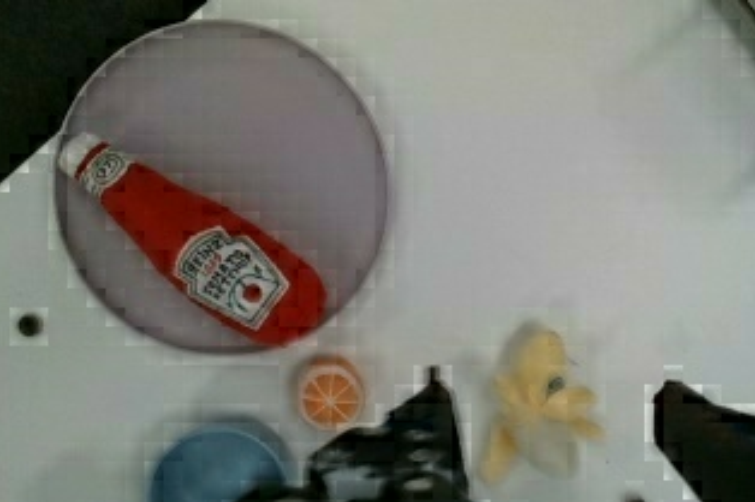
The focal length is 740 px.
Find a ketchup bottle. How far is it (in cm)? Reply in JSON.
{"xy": [236, 270], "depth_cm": 51.2}
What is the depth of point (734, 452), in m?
0.14
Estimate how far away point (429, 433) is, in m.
0.13
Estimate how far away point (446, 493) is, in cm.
10.9
